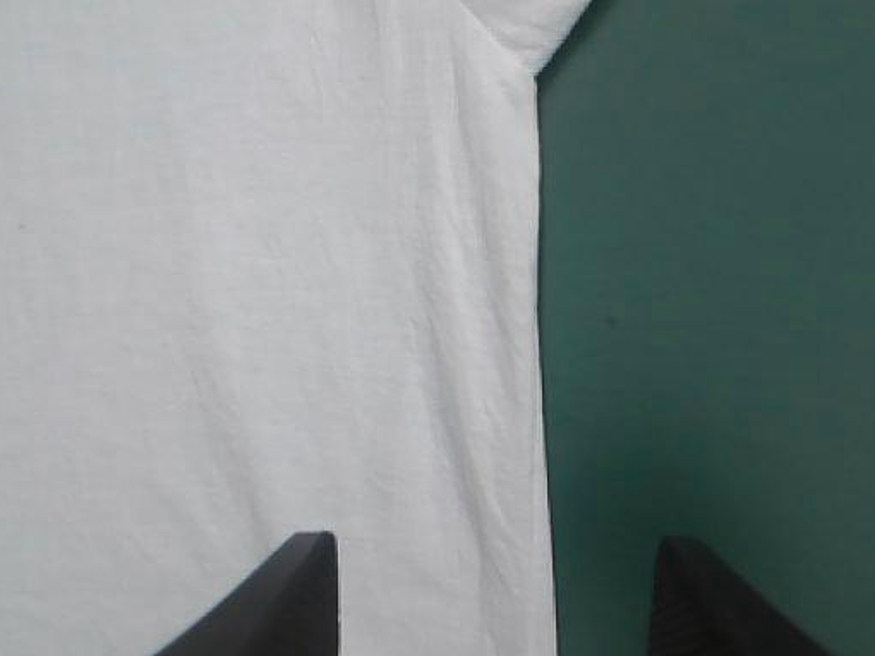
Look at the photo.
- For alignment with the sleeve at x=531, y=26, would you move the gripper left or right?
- Right
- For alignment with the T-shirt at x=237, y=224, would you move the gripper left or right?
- Left
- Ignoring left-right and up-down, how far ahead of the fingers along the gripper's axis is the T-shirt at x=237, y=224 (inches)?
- Approximately 8.3 in
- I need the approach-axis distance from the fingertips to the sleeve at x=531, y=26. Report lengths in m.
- Approximately 0.227 m
